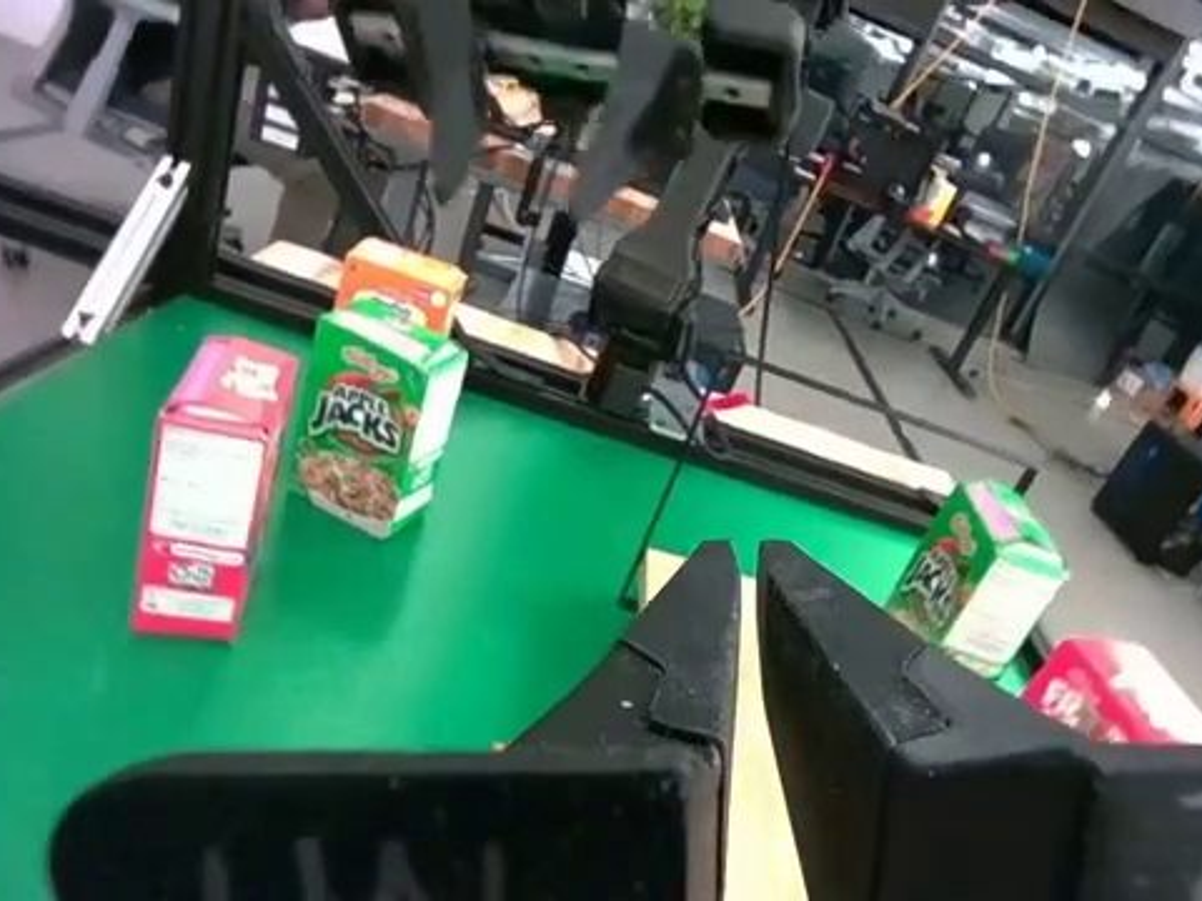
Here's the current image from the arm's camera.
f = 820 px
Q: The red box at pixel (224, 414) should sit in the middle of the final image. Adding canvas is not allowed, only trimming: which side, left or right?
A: right
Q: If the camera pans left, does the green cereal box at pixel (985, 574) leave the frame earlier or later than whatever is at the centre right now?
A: earlier
